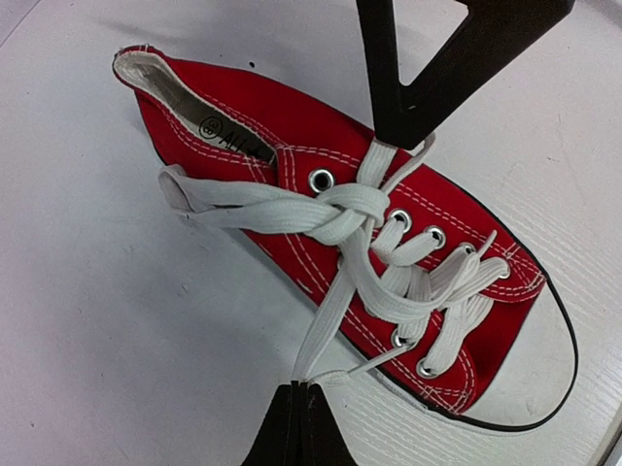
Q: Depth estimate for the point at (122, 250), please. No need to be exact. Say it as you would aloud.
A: seventeen centimetres
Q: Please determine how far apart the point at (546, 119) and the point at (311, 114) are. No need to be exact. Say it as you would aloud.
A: sixteen centimetres
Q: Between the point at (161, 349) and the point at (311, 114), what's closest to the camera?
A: the point at (311, 114)
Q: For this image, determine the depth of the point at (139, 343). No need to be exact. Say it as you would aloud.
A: sixteen centimetres
